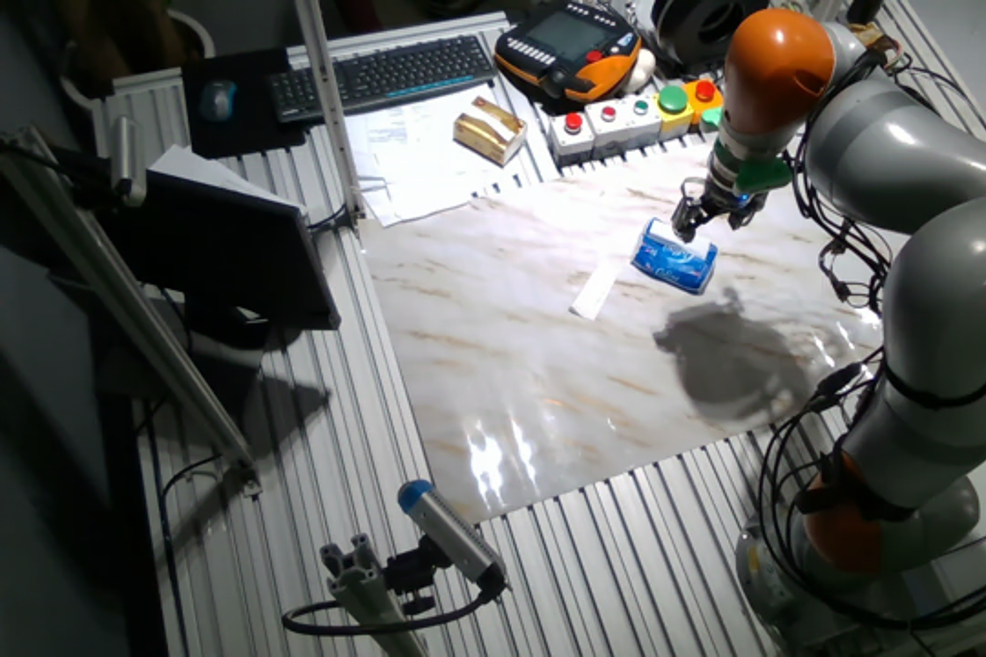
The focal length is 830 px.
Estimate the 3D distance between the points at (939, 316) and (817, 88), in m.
0.38
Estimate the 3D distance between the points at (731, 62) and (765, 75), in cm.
6.3
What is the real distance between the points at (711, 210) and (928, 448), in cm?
52.7
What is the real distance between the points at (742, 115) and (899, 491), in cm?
48.5
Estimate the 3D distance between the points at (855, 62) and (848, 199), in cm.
23.3
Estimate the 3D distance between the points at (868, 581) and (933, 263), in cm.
44.7
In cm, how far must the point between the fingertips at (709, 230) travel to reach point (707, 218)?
8.0
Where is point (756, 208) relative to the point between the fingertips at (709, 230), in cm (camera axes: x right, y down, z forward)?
6.9, -3.0, -3.8
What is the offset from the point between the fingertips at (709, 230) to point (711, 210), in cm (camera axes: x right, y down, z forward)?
-1.0, -2.1, -8.4
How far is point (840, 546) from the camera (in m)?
0.96
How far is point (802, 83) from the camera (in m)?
0.97
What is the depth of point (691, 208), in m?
1.23
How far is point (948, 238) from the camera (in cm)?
72.0
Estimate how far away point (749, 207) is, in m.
1.31
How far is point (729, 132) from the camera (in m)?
1.09
